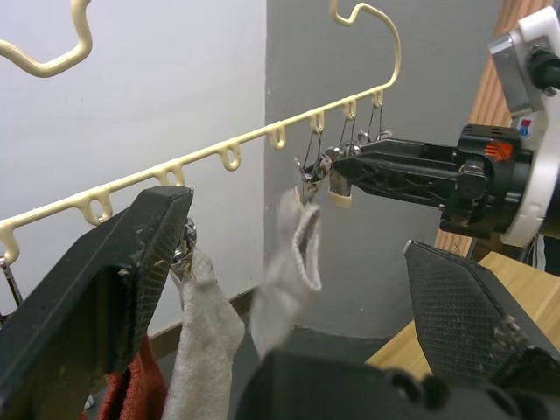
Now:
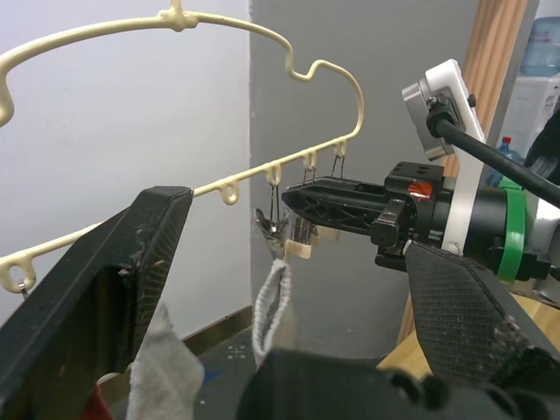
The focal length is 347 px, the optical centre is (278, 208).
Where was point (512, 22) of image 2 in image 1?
out of view
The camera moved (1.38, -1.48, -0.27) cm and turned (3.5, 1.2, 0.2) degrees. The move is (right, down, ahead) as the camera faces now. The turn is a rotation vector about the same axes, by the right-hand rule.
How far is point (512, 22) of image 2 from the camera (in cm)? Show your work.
In image 1: out of view, so can't triangulate
Estimated depth: about 46.8 cm
